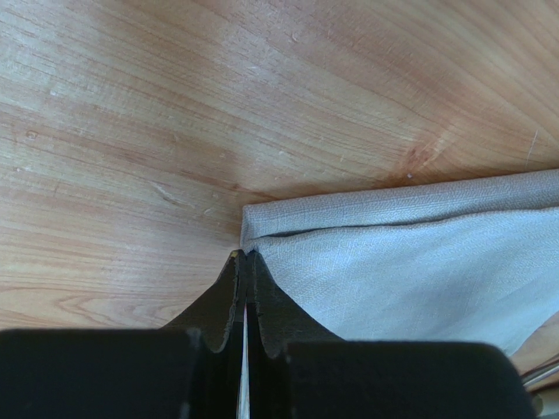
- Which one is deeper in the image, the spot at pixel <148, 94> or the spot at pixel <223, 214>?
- The spot at pixel <223, 214>.
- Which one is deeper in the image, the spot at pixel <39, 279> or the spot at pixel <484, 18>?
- The spot at pixel <39, 279>.
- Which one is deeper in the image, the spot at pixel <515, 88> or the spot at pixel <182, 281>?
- The spot at pixel <182, 281>.
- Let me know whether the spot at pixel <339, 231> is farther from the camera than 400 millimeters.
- No.
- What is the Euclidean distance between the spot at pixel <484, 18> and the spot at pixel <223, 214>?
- 102 millimeters.
